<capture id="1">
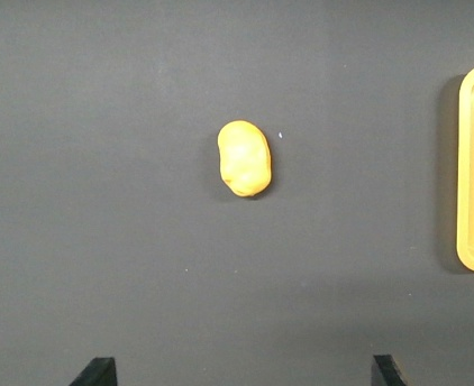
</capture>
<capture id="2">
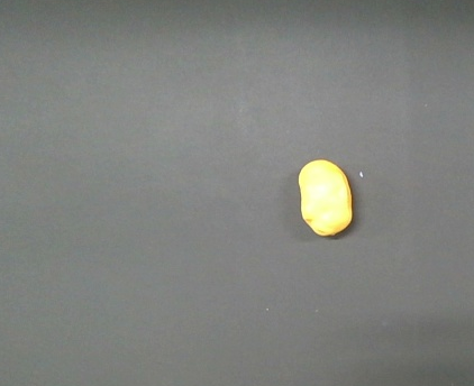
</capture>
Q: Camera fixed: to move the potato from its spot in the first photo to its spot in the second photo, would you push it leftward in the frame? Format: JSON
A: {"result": "no"}
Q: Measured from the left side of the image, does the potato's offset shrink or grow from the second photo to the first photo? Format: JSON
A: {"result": "shrink"}
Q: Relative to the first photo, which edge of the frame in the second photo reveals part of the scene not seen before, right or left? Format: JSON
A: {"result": "left"}
